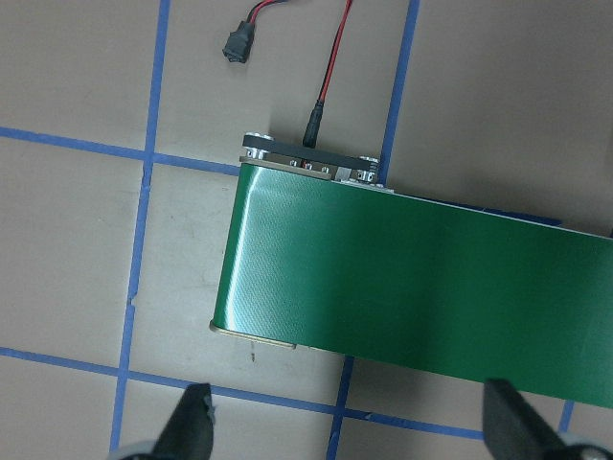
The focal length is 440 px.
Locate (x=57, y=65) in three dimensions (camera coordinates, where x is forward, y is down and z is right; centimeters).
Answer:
(44.4, -16.7, -25.2)

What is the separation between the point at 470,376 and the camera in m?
0.39

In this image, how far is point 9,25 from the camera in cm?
44.0

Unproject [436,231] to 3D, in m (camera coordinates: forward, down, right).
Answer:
(0.382, 0.000, 0.109)

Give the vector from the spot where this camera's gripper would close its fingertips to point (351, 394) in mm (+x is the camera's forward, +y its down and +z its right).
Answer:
(317, 117, 33)

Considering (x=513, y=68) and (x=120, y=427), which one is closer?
(x=513, y=68)

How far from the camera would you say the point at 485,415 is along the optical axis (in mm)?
143

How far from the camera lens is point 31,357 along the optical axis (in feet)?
1.60

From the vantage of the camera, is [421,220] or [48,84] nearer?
[421,220]

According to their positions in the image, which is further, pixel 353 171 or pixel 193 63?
pixel 193 63

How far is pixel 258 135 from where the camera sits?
0.38 m

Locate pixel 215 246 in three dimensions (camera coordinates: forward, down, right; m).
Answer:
(0.462, 0.016, -0.098)

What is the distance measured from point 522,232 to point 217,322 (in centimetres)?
27.6

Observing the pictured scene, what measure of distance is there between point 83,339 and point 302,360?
23.8 centimetres

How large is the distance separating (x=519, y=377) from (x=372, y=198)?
0.20 meters

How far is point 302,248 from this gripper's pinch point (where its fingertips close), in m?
0.23

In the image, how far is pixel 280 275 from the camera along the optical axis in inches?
15.33

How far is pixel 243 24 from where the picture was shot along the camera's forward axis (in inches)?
16.53

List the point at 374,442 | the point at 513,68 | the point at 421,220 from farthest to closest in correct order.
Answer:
the point at 374,442
the point at 513,68
the point at 421,220

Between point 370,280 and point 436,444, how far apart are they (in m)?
0.23

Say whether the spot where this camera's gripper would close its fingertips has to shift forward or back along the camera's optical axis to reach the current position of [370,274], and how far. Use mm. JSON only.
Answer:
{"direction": "forward", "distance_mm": 228}

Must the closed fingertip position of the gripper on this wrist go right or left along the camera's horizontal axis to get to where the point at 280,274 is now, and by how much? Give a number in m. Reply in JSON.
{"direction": "left", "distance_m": 0.038}

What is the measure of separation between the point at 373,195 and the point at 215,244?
0.18m

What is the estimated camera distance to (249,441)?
1.604 ft

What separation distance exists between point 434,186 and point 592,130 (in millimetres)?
161

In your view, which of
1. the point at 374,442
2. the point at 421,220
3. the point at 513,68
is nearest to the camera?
the point at 421,220

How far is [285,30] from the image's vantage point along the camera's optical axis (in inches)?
16.97
